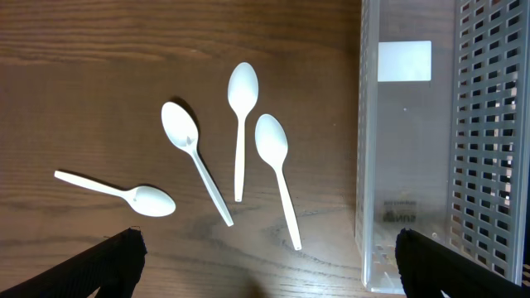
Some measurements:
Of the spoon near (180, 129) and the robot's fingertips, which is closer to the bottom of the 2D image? The robot's fingertips are nearer the bottom of the 2D image than the spoon near (180, 129).
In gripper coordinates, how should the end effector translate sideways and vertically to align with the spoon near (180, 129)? Move 10.4 centimeters left and 4.9 centimeters down.
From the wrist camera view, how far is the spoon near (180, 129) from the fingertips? My estimate: 25.9 centimeters.
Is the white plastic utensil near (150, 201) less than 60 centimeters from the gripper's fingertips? yes
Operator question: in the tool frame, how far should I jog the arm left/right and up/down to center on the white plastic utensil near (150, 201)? Move 14.8 centimeters left and 13.7 centimeters down.
